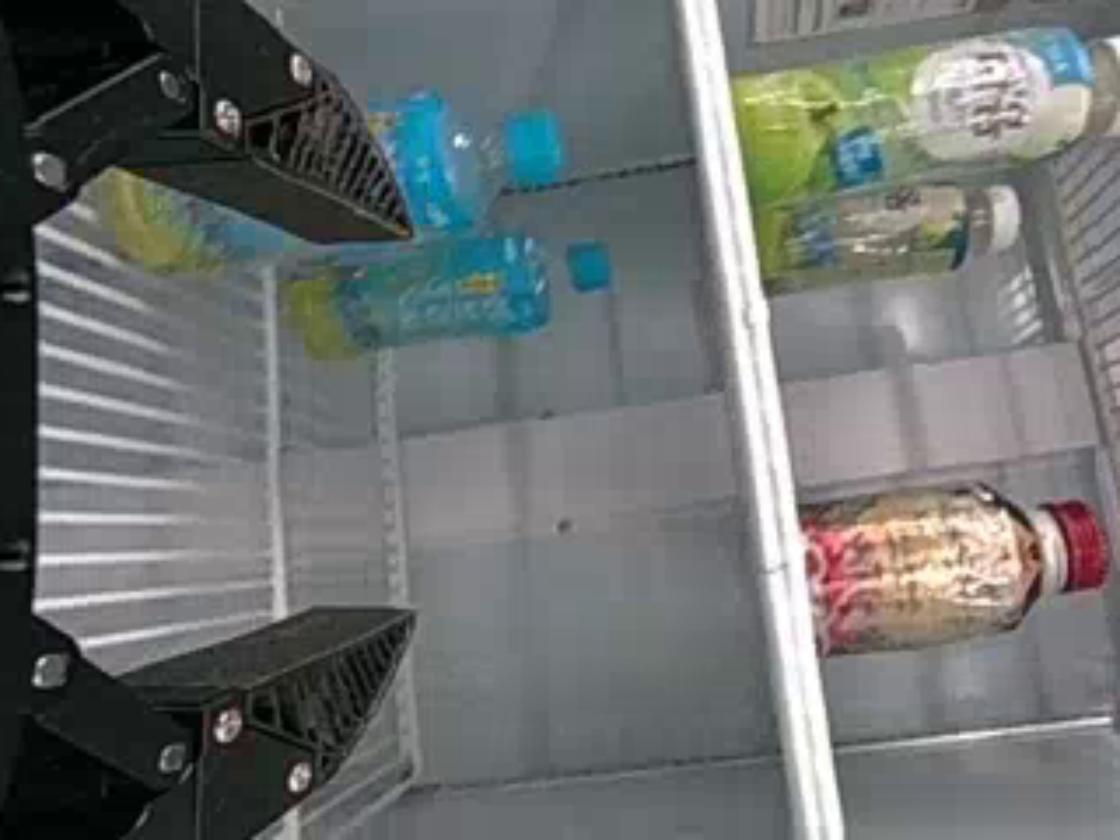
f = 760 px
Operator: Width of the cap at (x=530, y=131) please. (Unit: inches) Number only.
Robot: 1.0
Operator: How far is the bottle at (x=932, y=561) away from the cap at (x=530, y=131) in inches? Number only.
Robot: 10.1
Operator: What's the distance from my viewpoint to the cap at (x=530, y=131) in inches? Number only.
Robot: 13.7
